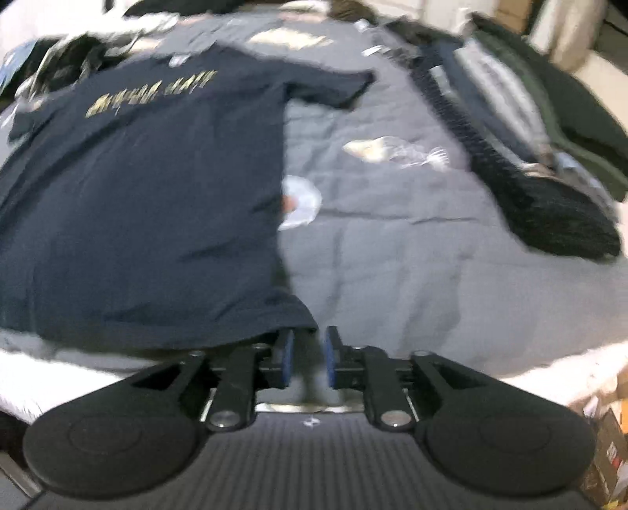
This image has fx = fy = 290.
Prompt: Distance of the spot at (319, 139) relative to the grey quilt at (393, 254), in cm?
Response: 18.8 cm

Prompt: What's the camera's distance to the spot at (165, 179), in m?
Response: 0.265 m

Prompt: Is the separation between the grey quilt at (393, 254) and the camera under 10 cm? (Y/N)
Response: N

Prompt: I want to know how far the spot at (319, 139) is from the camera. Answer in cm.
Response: 34.5 cm

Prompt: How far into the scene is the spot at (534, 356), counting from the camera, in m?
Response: 0.196 m

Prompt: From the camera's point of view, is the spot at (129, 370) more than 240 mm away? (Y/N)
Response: N

